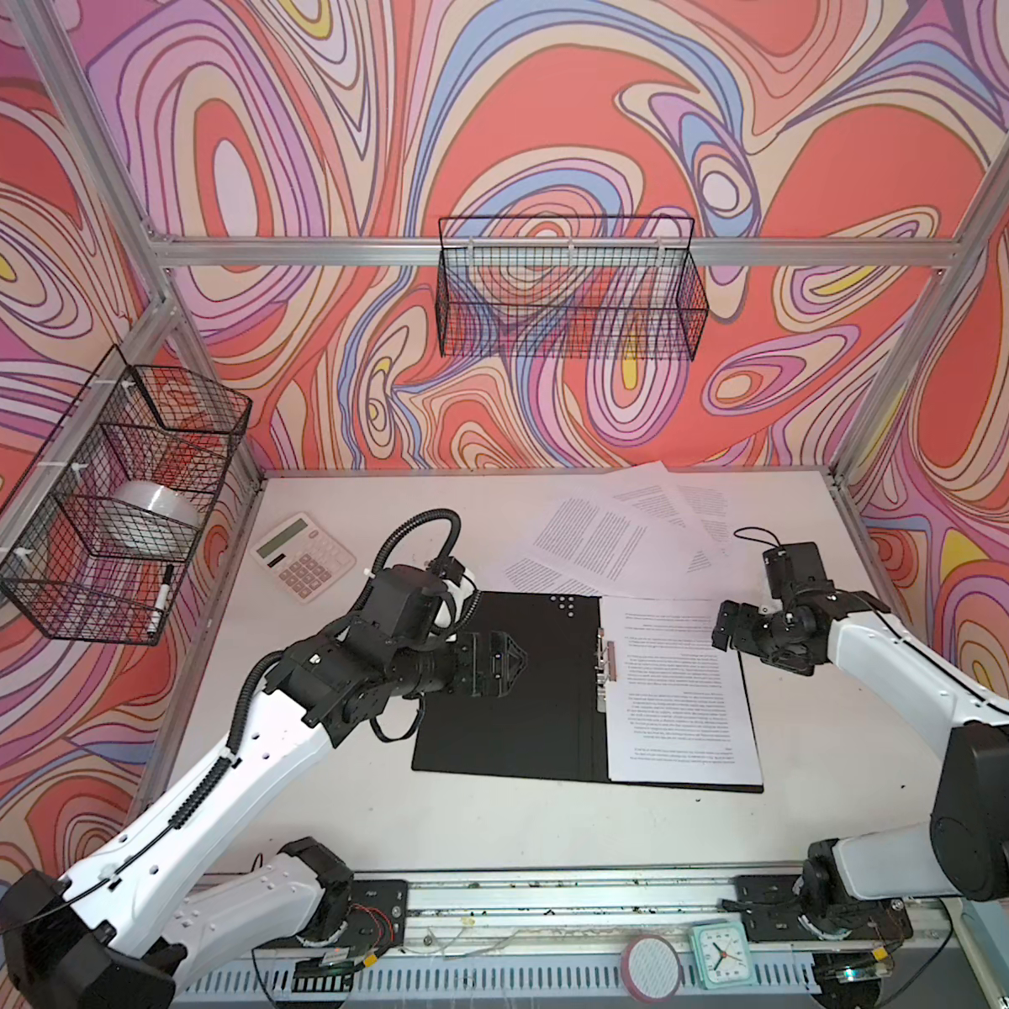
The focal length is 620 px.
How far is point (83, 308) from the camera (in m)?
0.798
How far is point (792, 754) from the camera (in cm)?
88.0
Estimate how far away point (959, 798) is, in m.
0.452
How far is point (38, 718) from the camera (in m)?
0.713
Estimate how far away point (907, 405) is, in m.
1.084
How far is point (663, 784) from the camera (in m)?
0.843
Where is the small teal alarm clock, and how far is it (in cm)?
(722, 953), 70.5 cm
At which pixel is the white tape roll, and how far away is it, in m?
(155, 504), 0.752 m
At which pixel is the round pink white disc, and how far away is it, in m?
(652, 967), 0.679 m
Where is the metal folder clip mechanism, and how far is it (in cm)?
(605, 648), 97.3 cm
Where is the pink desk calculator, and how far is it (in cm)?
(299, 552), 107.1 cm
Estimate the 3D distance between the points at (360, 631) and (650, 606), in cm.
59.1
